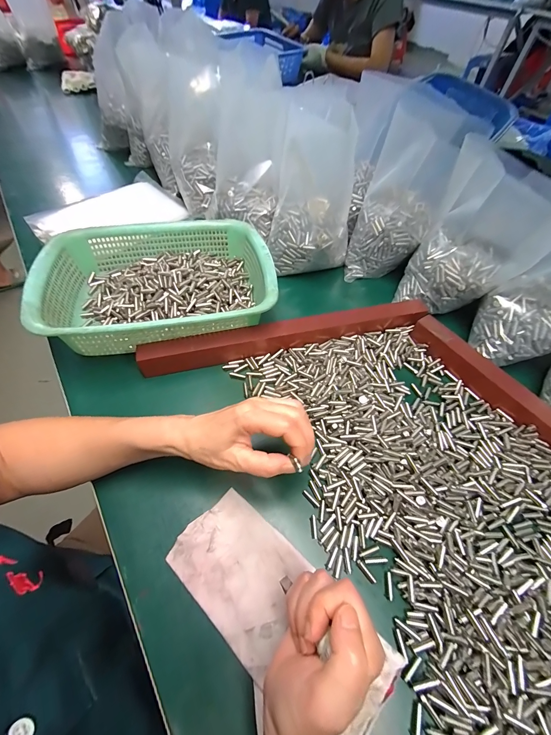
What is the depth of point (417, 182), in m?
0.41
